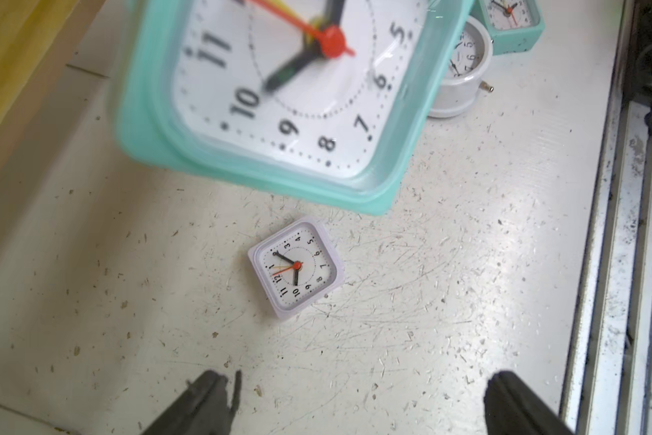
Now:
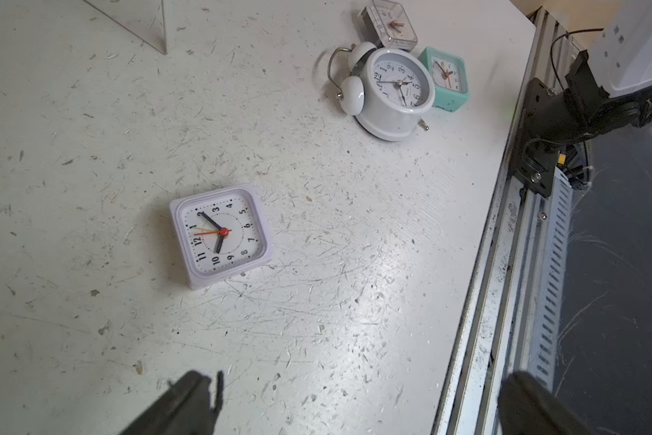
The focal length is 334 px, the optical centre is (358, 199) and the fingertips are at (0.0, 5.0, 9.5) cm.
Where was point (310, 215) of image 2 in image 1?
[379, 223]
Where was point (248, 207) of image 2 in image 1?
[314, 235]
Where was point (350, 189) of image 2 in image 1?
[416, 183]
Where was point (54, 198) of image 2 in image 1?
[172, 264]
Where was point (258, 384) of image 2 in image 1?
[358, 395]
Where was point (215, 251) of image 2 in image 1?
[294, 284]
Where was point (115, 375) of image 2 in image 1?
[243, 399]
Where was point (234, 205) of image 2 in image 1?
[302, 237]
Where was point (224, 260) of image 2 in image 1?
[303, 290]
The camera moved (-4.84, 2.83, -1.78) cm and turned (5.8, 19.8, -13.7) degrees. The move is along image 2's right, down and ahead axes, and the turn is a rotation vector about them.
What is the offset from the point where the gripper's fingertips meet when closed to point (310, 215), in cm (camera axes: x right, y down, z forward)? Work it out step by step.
Same point in image 1: (379, 223)
Lens distortion: small
With the camera's turn undone = (379, 223) rotated by (-5.8, -19.8, 13.7) degrees = (250, 249)
Disparity in x = 250 - 310 = -60 px
Pixels from centre = 250 - 358 = -108 px
Depth = (focal length · move right - pixels from centre · move ahead) / disparity = (334 · (-4.84) - (-108) · (-1.78)) / (-60) = (-1616.56 - 192.24) / (-60) = -1808.8 / (-60) = 30.1 cm
Right of the camera ≈ -4.3 cm
Down from the camera ≈ 1.3 cm
Offset = (right, down, depth) - fingertips = (-4.3, 1.3, 30.1) - (0.0, 5.0, 9.5) = (-4.3, -3.7, 20.6) cm
Between the fingers? no
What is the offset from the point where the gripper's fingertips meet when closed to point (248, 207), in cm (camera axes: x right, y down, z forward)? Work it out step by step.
Same point in image 1: (314, 235)
Lens distortion: small
With the camera's turn undone = (314, 235) rotated by (-5.8, -19.8, 13.7) degrees = (172, 248)
Disparity in x = 172 - 248 = -76 px
Pixels from centre = 172 - 358 = -186 px
Depth = (focal length · move right - pixels from centre · move ahead) / disparity = (334 · (-4.84) - (-186) · (-1.78)) / (-76) = (-1616.56 - 331.08) / (-76) = -1947.64 / (-76) = 25.6 cm
Right of the camera = (x - centre x) · depth / focal length = (248 - 358) · 25.6 / 334 = -8.4 cm
Down from the camera = (y - centre y) · depth / focal length = (207 - 199) · 25.6 / 334 = 0.6 cm
Offset = (right, down, depth) - fingertips = (-8.4, 0.6, 25.6) - (0.0, 5.0, 9.5) = (-8.4, -4.4, 16.1) cm
Between the fingers? no
